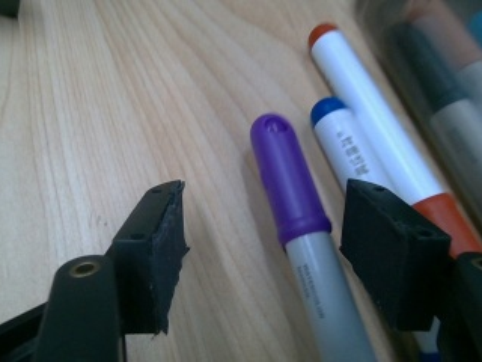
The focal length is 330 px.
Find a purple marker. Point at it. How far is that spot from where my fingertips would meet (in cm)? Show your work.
Where the fingertips would meet: pixel (261, 200), depth ≈ 11.2 cm
Purple marker: pixel (303, 227), depth ≈ 9.9 cm
Ahead = object depth - fingertip depth = 9.9 - 11.2 = -1.3 cm
Right of the fingertips ≈ 1.1 cm
Down from the fingertips ≈ 0.7 cm
Total distance = √(ahead² + right² + down²) = √((-1.3)² + 1.1² + 0.7²) = 1.8 cm
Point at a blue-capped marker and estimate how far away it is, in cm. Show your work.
Pixel: (354, 163)
Edge pixels: (329, 160), (364, 140)
Span in pixels = √((364 - 329)² + (160 - 140)²) = 40 px
True span ≈ 1.4 cm
Distance from the camera = focal length × true span / span in pixels = 330 × 1.4 / 40 = 11.5 cm
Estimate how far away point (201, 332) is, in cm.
9.7
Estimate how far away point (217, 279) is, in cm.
10.5
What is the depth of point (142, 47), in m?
0.15
